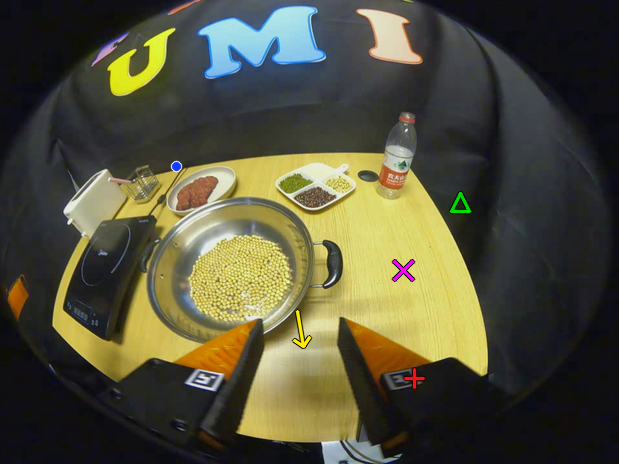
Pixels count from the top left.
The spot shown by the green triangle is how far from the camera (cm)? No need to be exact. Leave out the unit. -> 69
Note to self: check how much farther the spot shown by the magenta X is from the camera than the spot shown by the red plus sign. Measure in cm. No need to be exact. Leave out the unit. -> 25
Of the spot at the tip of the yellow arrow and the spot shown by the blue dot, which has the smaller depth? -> spot at the tip of the yellow arrow
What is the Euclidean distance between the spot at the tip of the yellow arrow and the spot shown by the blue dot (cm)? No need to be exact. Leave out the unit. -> 74
